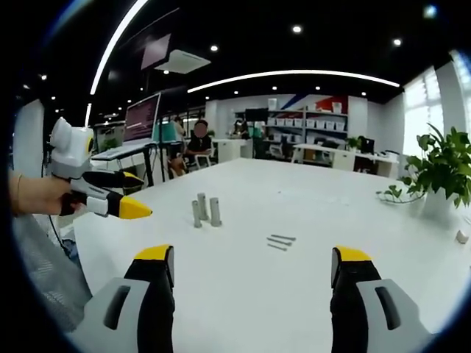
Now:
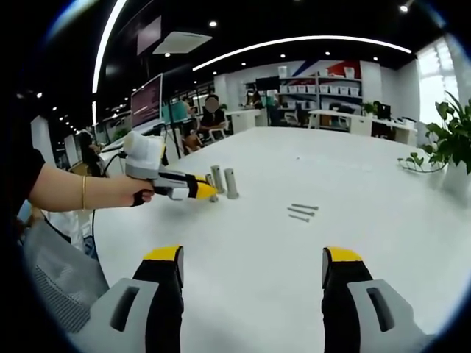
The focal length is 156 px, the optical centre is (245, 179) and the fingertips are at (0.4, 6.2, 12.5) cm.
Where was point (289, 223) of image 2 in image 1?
[268, 251]
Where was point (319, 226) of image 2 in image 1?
[296, 254]
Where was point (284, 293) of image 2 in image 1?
[265, 312]
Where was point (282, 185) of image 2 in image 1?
[263, 217]
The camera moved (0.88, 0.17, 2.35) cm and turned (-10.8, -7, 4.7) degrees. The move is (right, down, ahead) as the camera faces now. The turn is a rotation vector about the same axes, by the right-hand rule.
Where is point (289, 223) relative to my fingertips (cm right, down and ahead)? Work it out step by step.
Match in image 1: (268, 251)
Lens distortion: small
With the camera's turn undone = (268, 251) rotated by (10.8, 7, -4.7) degrees = (290, 216)
Disparity in y = 216 - 223 = -7 px, too small to triangulate
Estimated depth ≈ 24.9 cm
Right of the camera ≈ 7.5 cm
Down from the camera ≈ 7.4 cm
From the fingertips = (right, down, depth) - fingertips = (7.5, 7.4, 24.9) - (0.4, 6.2, 12.5) = (7.1, 1.2, 12.4) cm
Would the fingertips close on that exact spot? no
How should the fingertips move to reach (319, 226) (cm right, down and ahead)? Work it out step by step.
Match in image 1: (296, 254)
Lens distortion: too large to triangulate
Estimated depth ≈ 23.0 cm
Right of the camera ≈ 12.3 cm
Down from the camera ≈ 7.8 cm
From the fingertips = (right, down, depth) - fingertips = (12.3, 7.8, 23.0) - (0.4, 6.2, 12.5) = (11.9, 1.6, 10.5) cm
Would the fingertips close on that exact spot? no
